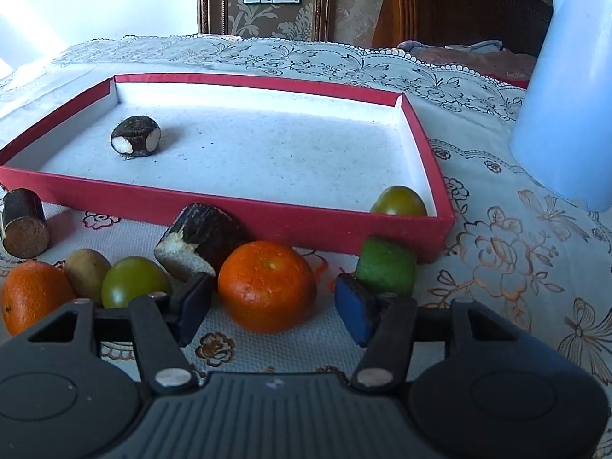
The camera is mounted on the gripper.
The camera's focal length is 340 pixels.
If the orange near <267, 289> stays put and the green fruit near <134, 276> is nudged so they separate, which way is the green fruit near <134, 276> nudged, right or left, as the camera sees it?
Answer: left
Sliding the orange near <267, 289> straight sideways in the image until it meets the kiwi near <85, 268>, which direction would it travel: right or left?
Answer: left
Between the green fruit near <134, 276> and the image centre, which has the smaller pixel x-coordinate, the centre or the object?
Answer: the object
